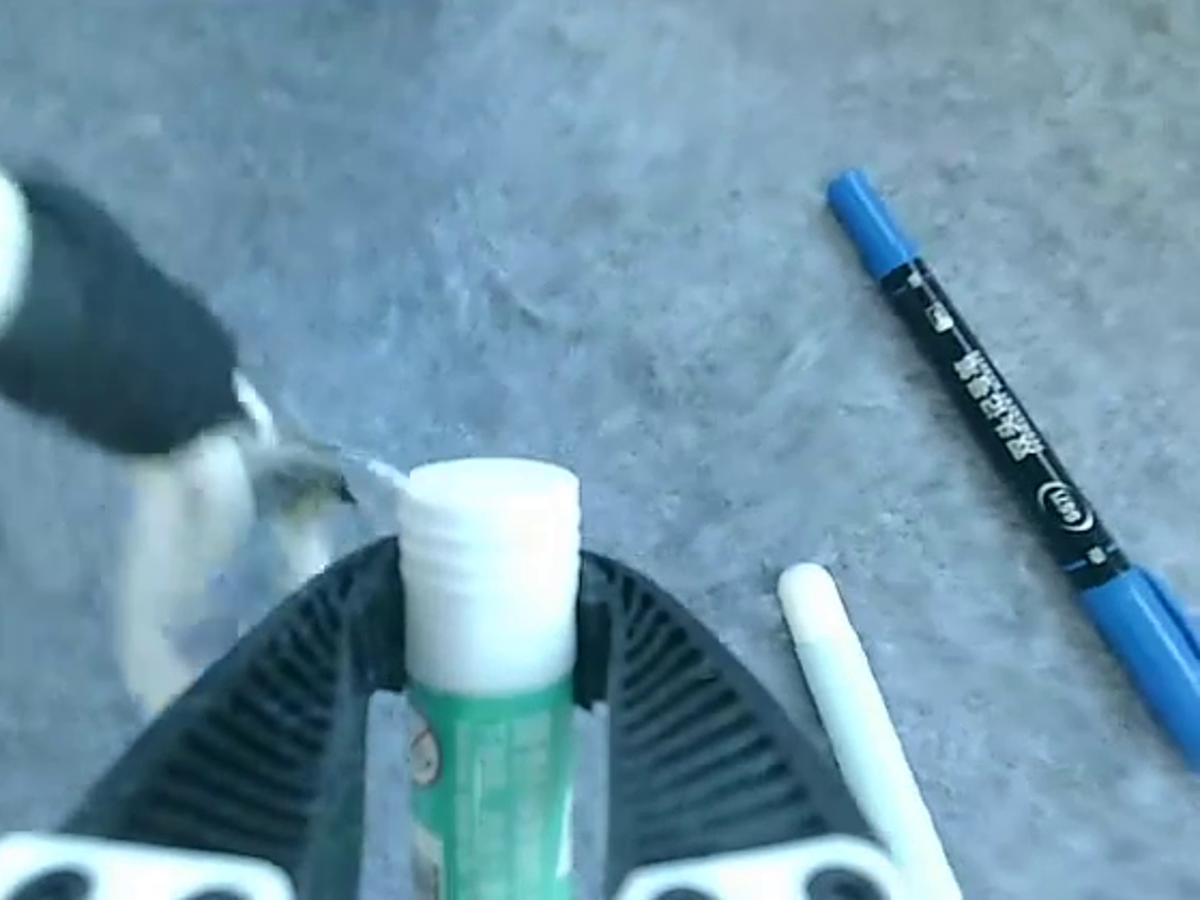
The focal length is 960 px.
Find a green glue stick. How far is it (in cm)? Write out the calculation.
Pixel: (488, 581)
Endpoints: (408, 678), (569, 678)
Apparent span = 569 - 408 = 161 px
Physical span ≈ 1.9 cm
Distance from the camera = focal length * physical span / apparent span = 960 * 1.9 / 161 = 11.3 cm
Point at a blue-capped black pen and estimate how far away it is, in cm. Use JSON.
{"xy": [997, 417], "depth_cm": 19.9}
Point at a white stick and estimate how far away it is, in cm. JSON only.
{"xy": [857, 731], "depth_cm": 18.4}
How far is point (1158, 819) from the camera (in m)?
0.183
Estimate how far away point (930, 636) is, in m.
0.193
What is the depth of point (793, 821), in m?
0.081
